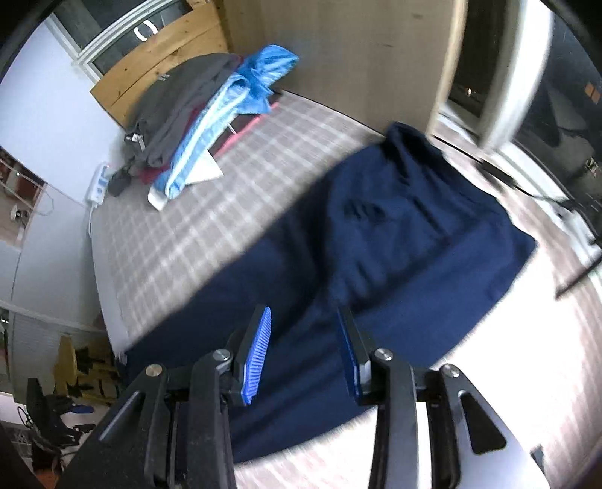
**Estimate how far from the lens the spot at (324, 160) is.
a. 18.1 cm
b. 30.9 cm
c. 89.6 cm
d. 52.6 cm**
b

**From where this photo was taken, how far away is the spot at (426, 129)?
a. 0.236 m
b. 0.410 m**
a

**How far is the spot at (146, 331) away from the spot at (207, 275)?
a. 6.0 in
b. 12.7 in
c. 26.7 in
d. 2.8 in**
a

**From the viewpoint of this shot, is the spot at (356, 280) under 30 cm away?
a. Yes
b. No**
a

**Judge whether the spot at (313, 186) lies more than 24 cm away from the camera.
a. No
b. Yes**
b

